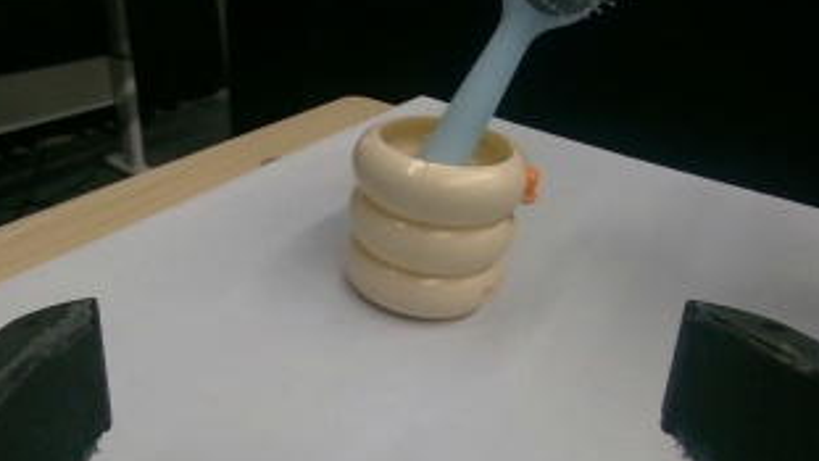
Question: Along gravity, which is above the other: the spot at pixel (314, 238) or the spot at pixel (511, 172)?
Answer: It's the spot at pixel (511, 172).

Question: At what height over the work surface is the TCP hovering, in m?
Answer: The drop is 0.150 meters.

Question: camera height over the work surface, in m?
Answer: It's 0.221 meters up.

